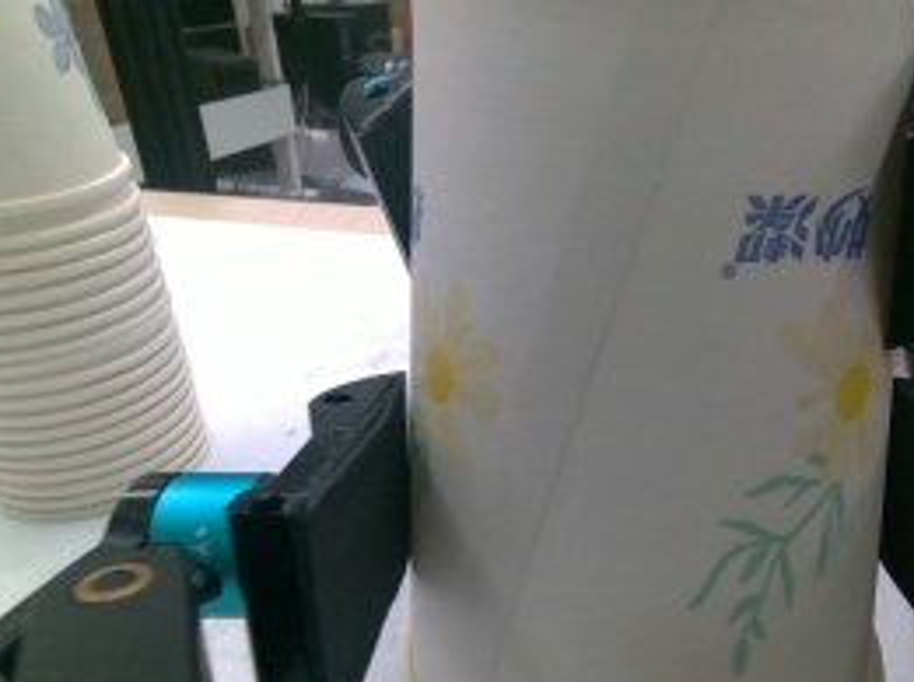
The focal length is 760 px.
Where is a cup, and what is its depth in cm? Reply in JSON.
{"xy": [649, 368], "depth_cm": 6.9}
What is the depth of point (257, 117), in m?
2.378
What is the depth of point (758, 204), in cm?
6.5
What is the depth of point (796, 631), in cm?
8.1
